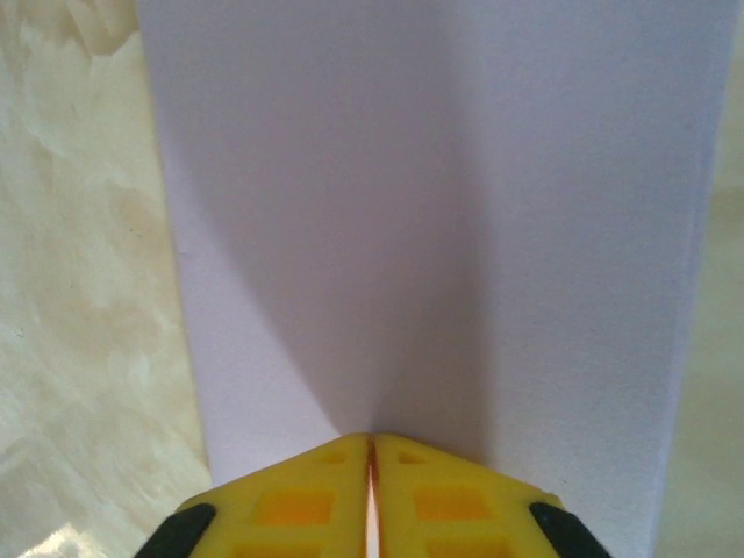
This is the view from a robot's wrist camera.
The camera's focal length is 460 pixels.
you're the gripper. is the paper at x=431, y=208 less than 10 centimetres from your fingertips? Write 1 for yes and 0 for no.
1
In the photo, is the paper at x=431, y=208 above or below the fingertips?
above
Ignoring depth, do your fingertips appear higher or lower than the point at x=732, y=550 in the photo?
higher
